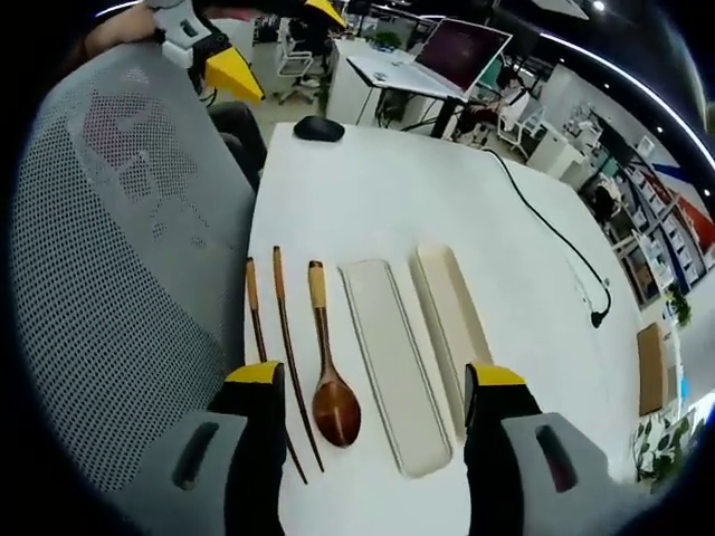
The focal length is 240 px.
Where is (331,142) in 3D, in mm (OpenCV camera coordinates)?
(-72, -228, 406)

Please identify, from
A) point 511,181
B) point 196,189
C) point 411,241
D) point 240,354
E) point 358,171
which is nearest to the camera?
point 196,189

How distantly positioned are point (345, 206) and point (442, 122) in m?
0.620

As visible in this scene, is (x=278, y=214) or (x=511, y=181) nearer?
(x=278, y=214)

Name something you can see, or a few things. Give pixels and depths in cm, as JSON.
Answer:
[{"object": "spoon", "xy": [329, 374], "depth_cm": 18.8}, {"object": "open case", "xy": [393, 369], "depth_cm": 21.0}, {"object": "table", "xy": [380, 190], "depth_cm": 35.2}]

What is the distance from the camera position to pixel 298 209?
294 mm

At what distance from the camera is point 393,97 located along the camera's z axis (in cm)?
219.7

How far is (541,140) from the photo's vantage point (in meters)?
2.677

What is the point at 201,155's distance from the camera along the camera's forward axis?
0.597 feet

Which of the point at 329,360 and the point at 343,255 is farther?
the point at 343,255

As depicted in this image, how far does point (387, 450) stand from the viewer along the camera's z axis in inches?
6.41

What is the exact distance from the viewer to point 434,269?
0.931ft

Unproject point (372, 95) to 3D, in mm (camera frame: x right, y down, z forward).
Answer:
(31, -1423, 1659)

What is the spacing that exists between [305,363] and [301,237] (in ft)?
0.476

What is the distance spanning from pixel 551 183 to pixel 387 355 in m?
0.890

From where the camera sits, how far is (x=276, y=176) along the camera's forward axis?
0.322 m

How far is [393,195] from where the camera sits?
35.1 centimetres

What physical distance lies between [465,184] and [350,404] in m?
0.431
